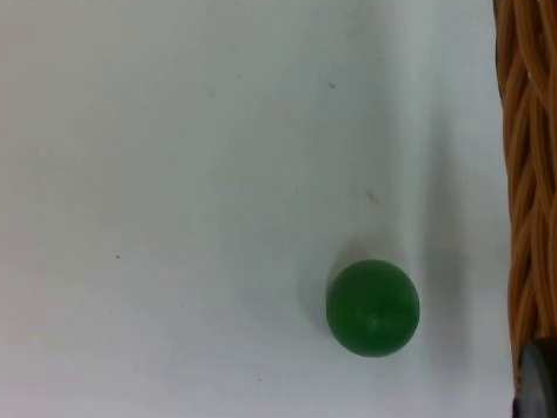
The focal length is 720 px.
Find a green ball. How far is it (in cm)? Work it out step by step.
Location: (371, 305)
Edges: (372, 259), (372, 357)
Size in pixels = 357 - 259 = 98 px
Real size: about 4.5 cm
Distance = focal length * real size / size in pixels = 720 * 4.5 / 98 = 33.1 cm
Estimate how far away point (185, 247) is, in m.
0.32
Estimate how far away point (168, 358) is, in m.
0.31
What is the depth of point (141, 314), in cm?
30.7
